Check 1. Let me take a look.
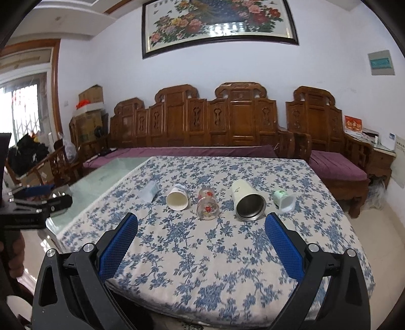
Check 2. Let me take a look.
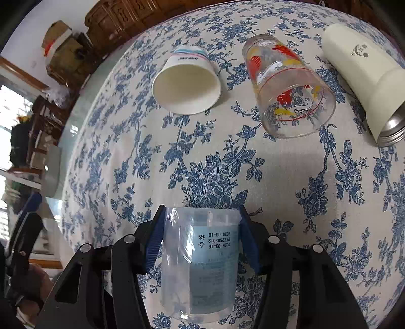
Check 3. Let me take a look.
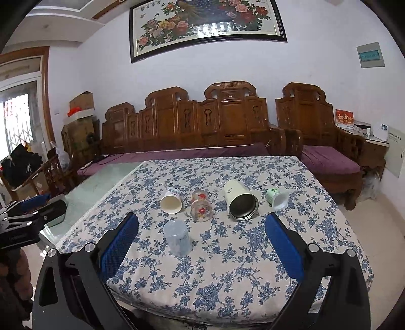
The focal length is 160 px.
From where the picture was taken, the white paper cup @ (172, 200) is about 1.6 feet away.
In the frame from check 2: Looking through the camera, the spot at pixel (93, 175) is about 0.8 feet away.
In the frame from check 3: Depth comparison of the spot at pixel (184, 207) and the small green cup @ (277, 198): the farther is the spot at pixel (184, 207).
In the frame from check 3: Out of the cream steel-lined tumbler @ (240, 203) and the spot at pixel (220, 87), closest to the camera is the cream steel-lined tumbler @ (240, 203).
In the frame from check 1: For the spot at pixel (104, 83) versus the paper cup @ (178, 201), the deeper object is the spot at pixel (104, 83).
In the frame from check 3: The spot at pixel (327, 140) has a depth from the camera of 4.0 feet.
